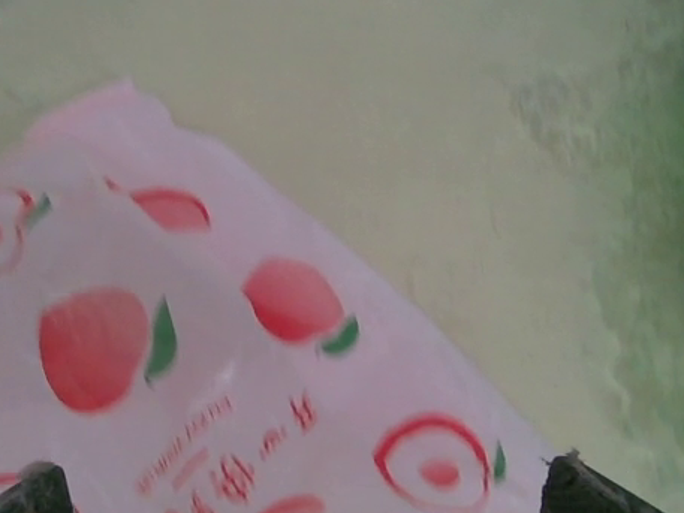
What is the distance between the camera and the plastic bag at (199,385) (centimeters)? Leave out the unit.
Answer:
28.6
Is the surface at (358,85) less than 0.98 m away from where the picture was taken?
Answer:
Yes.
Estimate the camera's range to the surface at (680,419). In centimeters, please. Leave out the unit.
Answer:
35.1
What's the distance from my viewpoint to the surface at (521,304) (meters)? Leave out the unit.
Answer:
0.360
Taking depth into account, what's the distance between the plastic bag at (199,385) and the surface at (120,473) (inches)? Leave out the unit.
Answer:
2.2
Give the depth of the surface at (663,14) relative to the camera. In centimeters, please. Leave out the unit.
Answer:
51.0
